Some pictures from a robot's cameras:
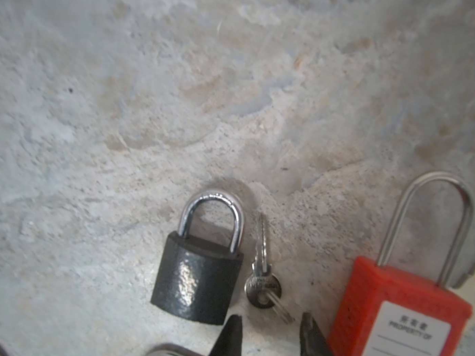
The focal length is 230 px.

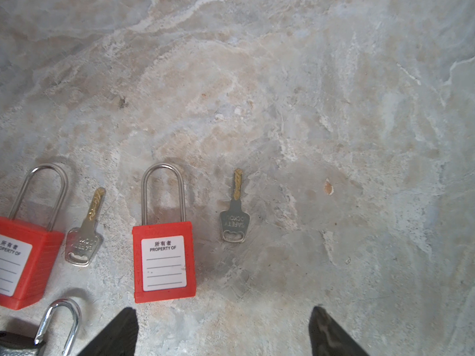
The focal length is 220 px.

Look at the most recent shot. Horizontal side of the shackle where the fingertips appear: right
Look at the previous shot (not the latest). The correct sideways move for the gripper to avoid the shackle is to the left.
